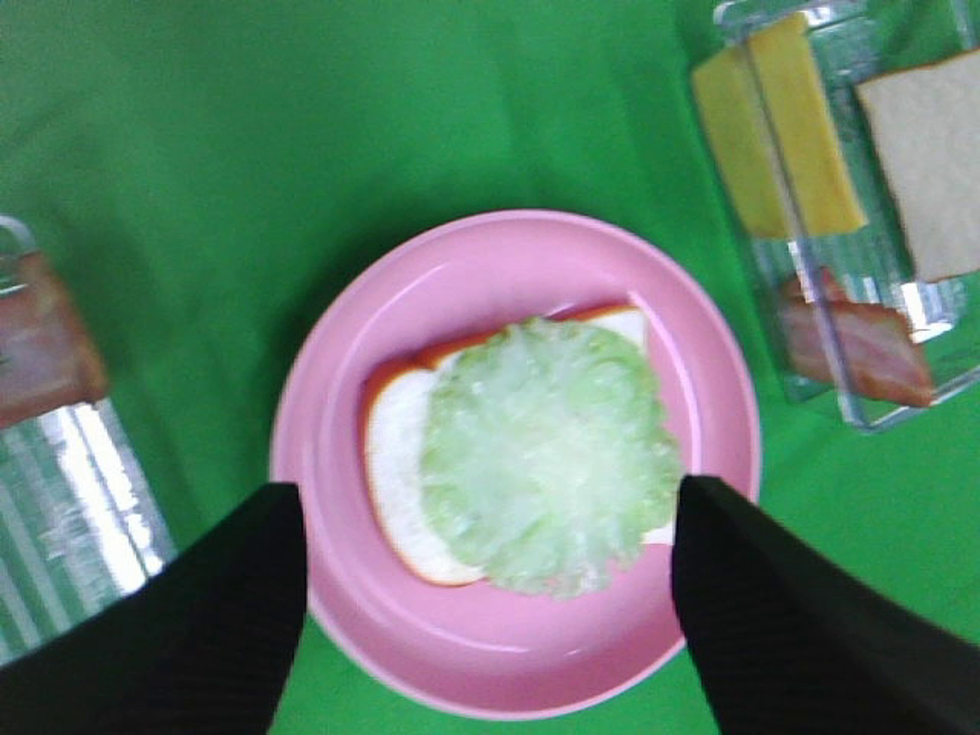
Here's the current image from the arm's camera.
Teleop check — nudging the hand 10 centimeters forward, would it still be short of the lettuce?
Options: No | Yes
Yes
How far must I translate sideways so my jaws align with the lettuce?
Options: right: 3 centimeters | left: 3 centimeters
right: 3 centimeters
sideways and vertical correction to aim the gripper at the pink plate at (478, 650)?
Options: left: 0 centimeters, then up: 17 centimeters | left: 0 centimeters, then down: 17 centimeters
left: 0 centimeters, then down: 17 centimeters
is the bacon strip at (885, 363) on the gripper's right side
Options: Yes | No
Yes
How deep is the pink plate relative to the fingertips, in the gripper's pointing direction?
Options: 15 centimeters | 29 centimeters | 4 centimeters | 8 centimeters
15 centimeters
